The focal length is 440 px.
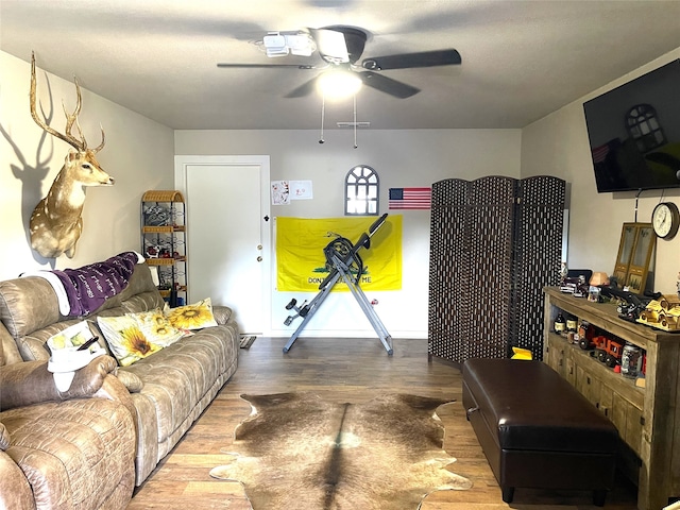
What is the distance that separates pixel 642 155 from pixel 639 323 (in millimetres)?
1083

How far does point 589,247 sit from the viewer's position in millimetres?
3510

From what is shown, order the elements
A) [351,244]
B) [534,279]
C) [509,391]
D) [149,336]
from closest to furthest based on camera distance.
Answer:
[509,391] → [149,336] → [534,279] → [351,244]

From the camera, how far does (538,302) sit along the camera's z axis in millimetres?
3863

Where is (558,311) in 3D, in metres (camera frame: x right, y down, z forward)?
(1.59, 0.41, 3.22)

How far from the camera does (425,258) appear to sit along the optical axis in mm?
5059

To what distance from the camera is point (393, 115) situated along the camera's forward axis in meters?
4.20

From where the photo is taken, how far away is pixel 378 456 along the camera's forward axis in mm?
2605

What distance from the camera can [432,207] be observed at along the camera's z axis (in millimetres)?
4324

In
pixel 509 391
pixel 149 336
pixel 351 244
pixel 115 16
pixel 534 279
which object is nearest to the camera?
pixel 115 16

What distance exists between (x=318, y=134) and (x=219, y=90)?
5.77 ft

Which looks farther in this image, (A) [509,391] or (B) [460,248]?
(B) [460,248]

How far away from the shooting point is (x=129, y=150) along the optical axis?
4082 mm

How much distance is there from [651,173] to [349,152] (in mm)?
3039

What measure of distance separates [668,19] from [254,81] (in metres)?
2.39

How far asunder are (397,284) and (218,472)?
3.06 meters

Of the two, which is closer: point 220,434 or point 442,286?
point 220,434

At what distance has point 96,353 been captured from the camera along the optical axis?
7.48 feet

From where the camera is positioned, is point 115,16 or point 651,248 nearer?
point 115,16

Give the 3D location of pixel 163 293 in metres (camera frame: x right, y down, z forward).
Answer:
(-1.75, 0.38, 4.38)

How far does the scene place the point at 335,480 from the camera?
2355mm

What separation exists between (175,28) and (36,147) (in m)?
1.43

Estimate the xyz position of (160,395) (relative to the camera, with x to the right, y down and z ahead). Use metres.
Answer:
(-1.02, 0.80, 2.51)
